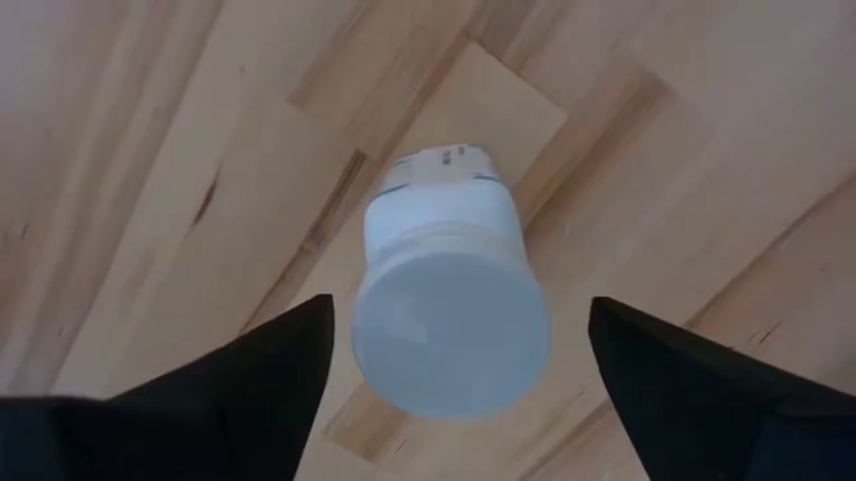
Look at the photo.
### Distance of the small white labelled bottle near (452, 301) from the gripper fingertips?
About 0.027 meters.

